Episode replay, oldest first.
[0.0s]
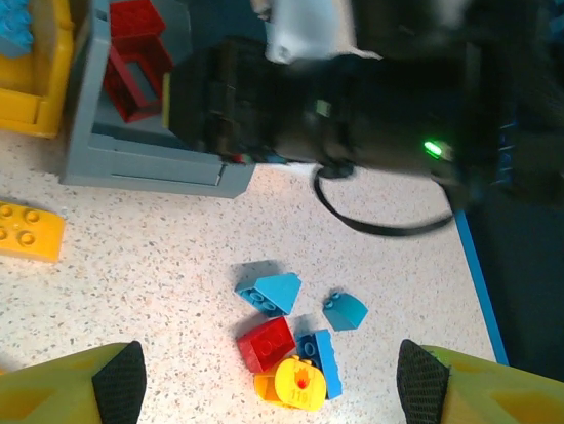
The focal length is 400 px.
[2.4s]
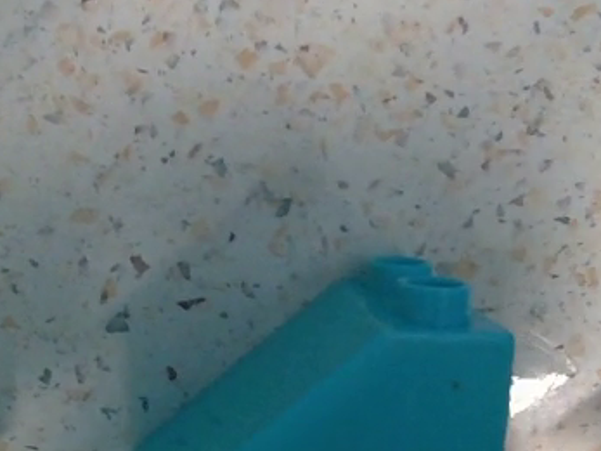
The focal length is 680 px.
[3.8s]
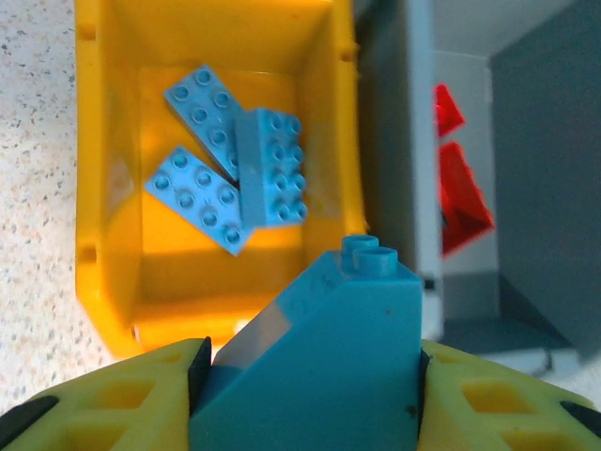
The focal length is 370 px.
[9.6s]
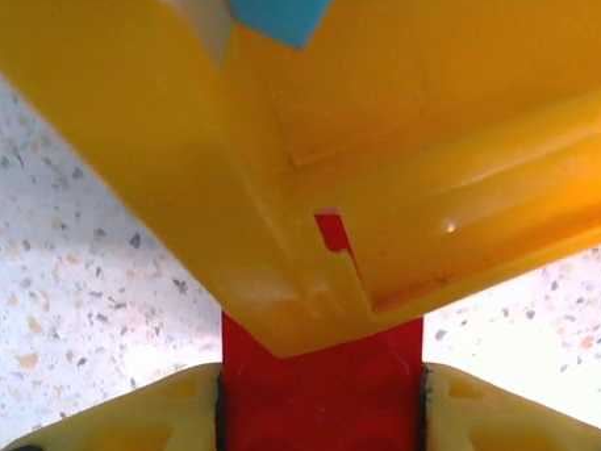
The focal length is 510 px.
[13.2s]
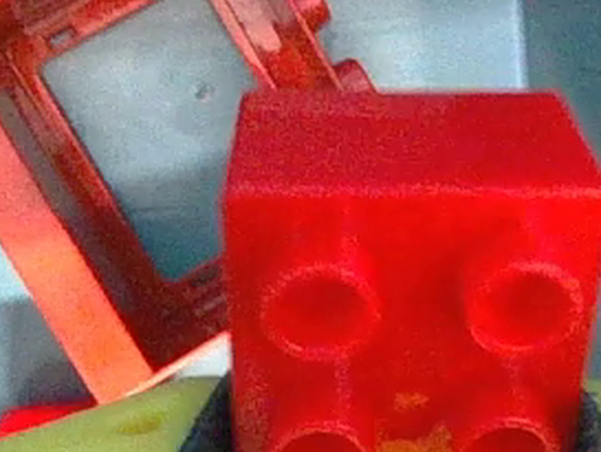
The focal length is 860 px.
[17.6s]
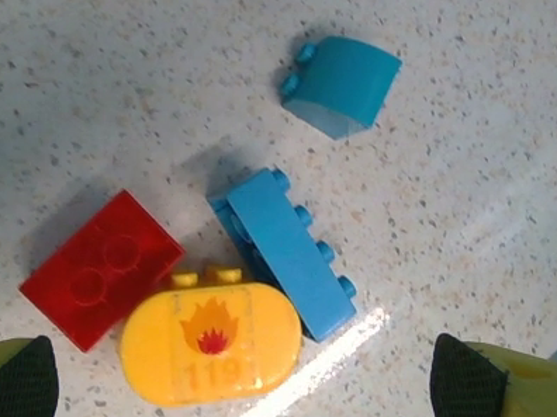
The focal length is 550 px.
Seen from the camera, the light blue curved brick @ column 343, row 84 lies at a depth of 21.2 centimetres.
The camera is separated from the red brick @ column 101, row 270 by 18.5 centimetres.
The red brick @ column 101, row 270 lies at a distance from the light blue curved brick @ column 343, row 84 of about 11.3 centimetres.
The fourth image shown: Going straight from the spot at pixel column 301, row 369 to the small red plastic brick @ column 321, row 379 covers 0.3 centimetres.
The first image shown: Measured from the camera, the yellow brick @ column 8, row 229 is 25.5 centimetres away.
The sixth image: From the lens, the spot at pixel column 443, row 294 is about 25.5 centimetres away.
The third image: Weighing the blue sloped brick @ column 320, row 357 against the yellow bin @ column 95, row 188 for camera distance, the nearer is the blue sloped brick.
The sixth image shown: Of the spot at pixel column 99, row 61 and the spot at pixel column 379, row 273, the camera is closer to the spot at pixel column 99, row 61.
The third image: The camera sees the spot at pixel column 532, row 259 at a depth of 24.6 centimetres.
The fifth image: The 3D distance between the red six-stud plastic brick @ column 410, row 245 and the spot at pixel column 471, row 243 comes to 0.5 centimetres.
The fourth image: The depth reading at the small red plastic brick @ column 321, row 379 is 7.9 centimetres.
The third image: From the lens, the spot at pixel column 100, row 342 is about 20.9 centimetres away.
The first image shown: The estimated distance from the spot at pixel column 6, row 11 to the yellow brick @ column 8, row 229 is 15.5 centimetres.
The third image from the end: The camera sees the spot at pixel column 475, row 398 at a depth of 7.6 centimetres.
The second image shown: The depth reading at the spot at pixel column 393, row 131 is 10.6 centimetres.
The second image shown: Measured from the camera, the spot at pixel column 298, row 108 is 10.4 centimetres away.
